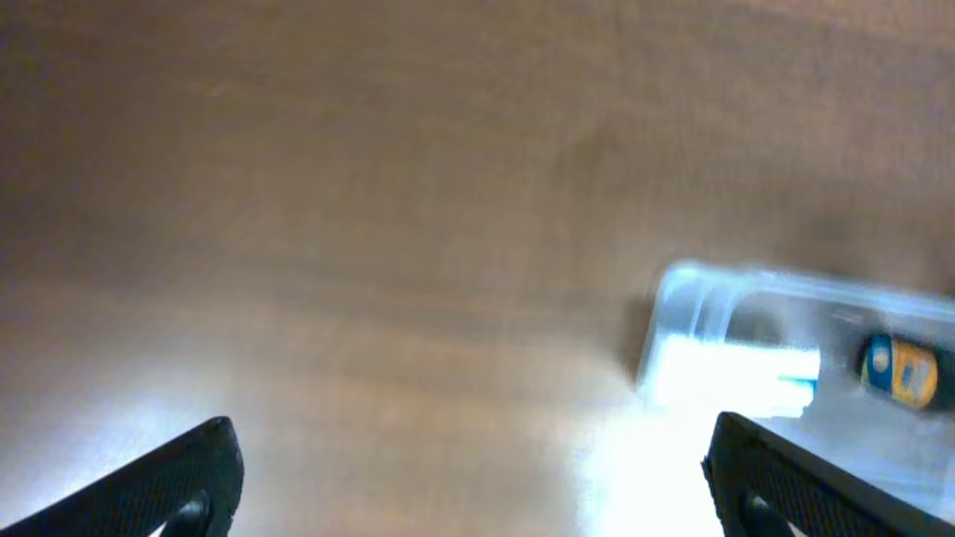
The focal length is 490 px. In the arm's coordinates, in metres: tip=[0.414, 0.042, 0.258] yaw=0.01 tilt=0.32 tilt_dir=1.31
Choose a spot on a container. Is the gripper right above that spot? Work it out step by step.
Container: pixel (761, 333)
Going straight down, the gripper lands at: (446, 261)
Gap right in the picture ≈ 0.255 m
Gap up in the picture ≈ -0.062 m
Picture right, in the arm's axes = (cos(yaw), sin(yaw)) = (cos(0.01), sin(0.01)) = (1.000, 0.010)
Picture up, in the arm's axes = (-sin(yaw), cos(yaw)) = (-0.010, 1.000)
Move = gap right × picture right + gap up × picture up = 0.255 × (1.000, 0.010) + (-0.062) × (-0.010, 1.000) = (0.256, -0.059) m
Target = tip + move = (0.414, 0.042) + (0.256, -0.059) = (0.670, -0.017) m
Length of the move = √(0.256² + (-0.059)²) = 0.263 m
Lined up (within 0.02 m)? 0.263 ≥ 0.02, so no
